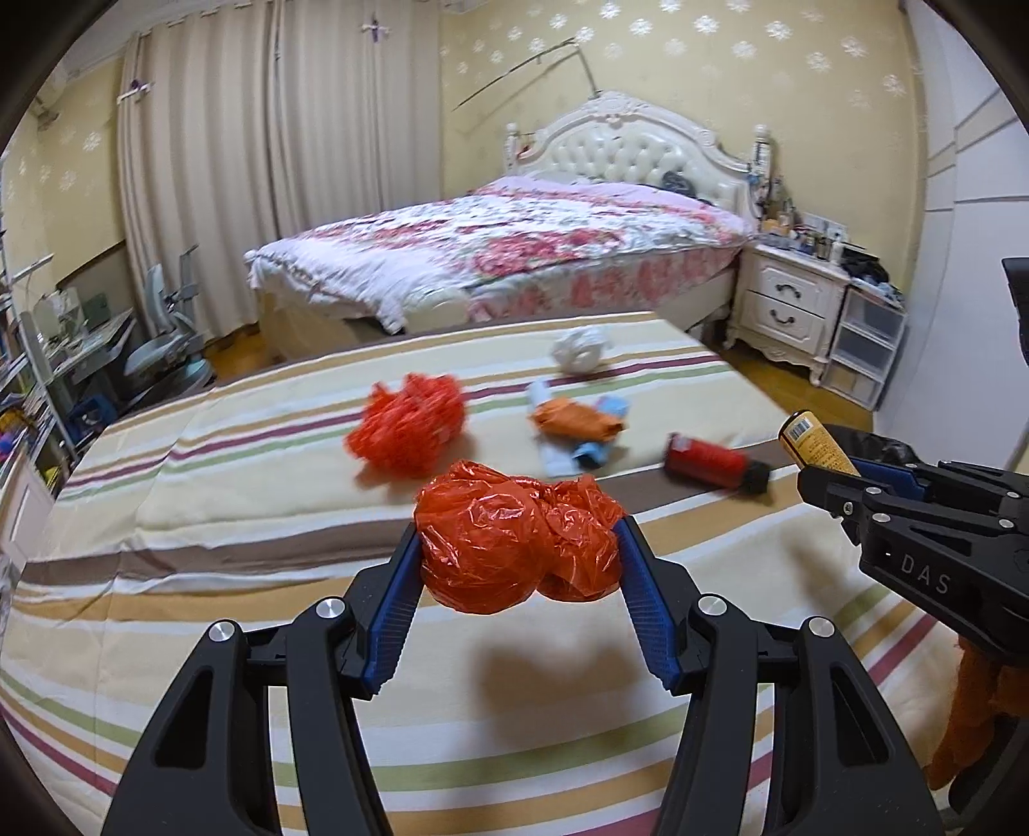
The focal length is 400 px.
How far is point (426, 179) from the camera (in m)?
2.624
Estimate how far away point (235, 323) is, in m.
2.118
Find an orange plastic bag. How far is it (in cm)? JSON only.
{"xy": [405, 431], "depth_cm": 21.9}
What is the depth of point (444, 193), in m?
2.822
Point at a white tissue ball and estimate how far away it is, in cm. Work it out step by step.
Pixel: (577, 352)
Edge pixels: (559, 365), (606, 334)
Size in the image = sqrt((606 - 559)^2 + (365 - 334)^2) = 56 px
Physical size ≈ 4.7 cm
Depth = focal length * physical size / size in the image = 400 * 4.7 / 56 = 33.6 cm
